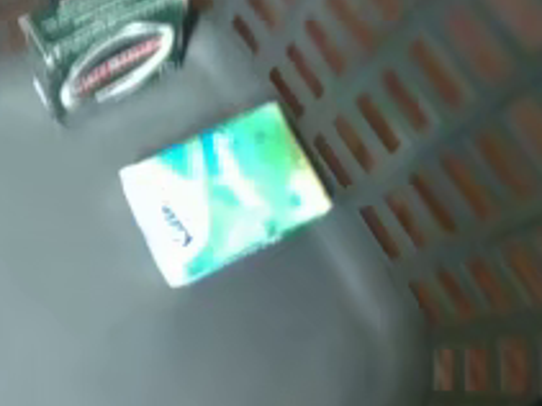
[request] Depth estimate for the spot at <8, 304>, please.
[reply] approx. 13.5 inches
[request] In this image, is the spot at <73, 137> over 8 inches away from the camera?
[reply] yep
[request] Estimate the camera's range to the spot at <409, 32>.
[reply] approx. 11.1 inches
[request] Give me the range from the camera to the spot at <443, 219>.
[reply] approx. 12.7 inches
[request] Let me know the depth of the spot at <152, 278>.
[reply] approx. 14.1 inches
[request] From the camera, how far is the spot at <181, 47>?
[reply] approx. 14.4 inches
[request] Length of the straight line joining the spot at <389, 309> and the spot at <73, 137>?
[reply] approx. 6.1 inches
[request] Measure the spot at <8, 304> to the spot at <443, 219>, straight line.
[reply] approx. 7.0 inches
